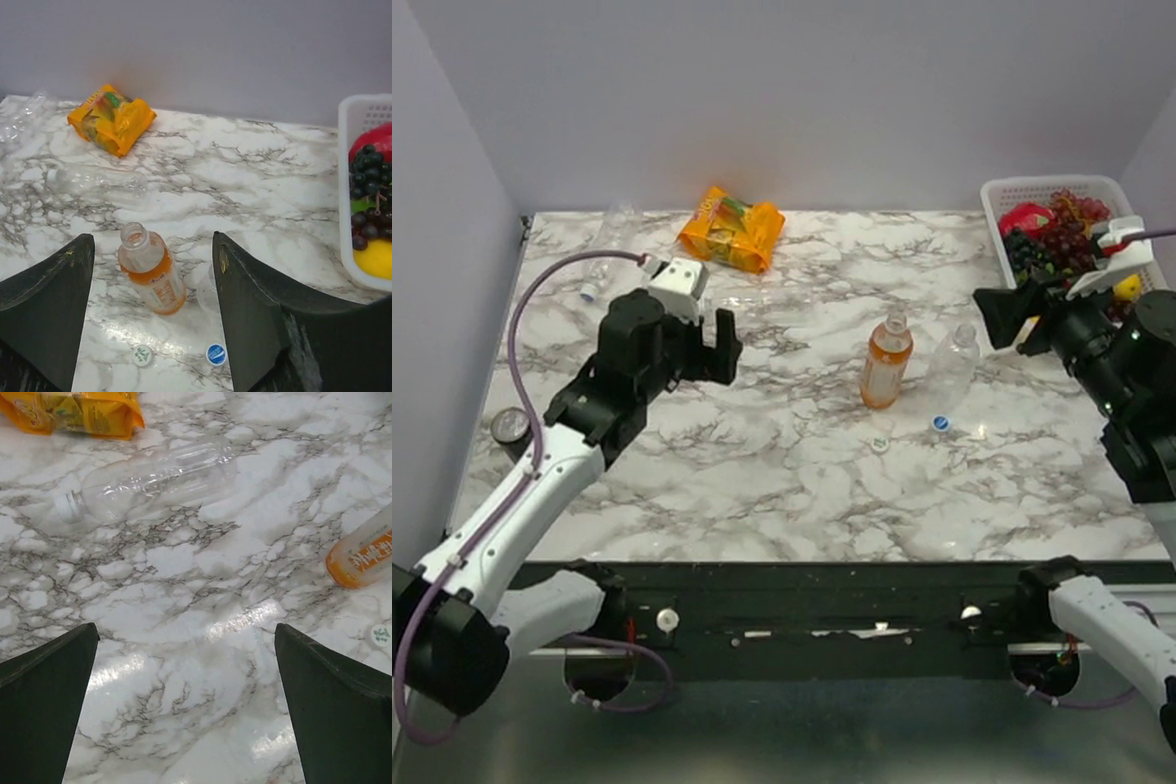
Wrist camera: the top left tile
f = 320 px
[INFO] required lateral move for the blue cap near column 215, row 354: Right
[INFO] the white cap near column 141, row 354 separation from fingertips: 15.2 in
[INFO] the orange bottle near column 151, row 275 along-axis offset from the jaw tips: 3.3 in
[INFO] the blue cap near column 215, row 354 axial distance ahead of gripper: 1.5 in
